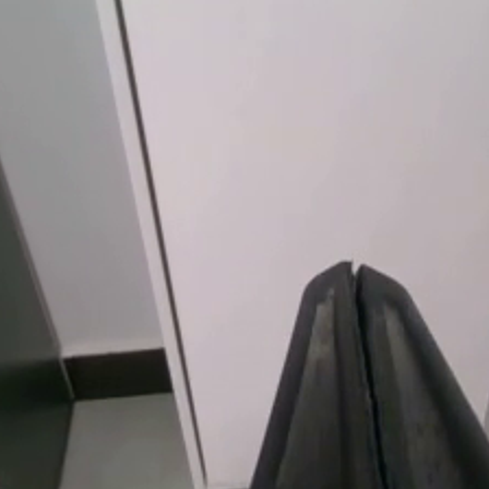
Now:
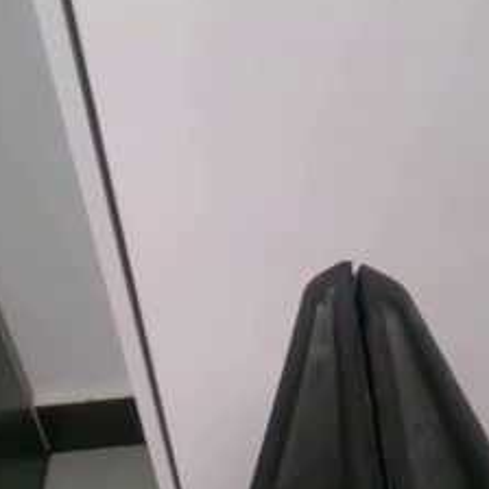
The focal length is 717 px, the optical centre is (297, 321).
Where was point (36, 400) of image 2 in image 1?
[63, 352]
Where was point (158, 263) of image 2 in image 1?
[173, 207]
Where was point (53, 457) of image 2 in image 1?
[77, 404]
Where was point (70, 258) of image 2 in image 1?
[96, 227]
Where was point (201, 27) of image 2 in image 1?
[205, 34]
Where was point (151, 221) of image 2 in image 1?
[169, 175]
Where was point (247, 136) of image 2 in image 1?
[238, 112]
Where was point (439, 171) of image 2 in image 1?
[379, 138]
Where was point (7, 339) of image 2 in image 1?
[40, 298]
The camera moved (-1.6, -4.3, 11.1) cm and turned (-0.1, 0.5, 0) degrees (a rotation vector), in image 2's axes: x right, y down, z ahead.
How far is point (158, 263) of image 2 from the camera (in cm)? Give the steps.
Match in image 1: (173, 207)
Lens distortion: small
With the camera's turn undone = (173, 207) rotated by (0.1, -0.5, 0) degrees = (167, 206)
Parallax in y = 206 − 263 = -57 px
Pixels from centre = 206 − 321 = -115 px
Depth = (focal length × move down − pixels from centre × move ahead) ÷ parallax = (717 × (-4.3) − (-115) × 11.1) ÷ (-57) = (-3083.1 − (-1276.5)) ÷ (-57) = -1806.6 ÷ (-57) = 31.7 cm
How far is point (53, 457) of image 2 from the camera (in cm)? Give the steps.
Match in image 1: (77, 404)
Lens distortion: small
With the camera's turn undone = (77, 404) rotated by (0.1, -0.5, 0) degrees = (70, 403)
Parallax in y = 403 − 457 = -54 px
Pixels from centre = 403 − 321 = 82 px
Depth = (focal length × move down − pixels from centre × move ahead) ÷ parallax = (717 × (-4.3) − 82 × 11.1) ÷ (-54) = (-3083.1 − 910.2) ÷ (-54) = -3993.3 ÷ (-54) = 74.0 cm
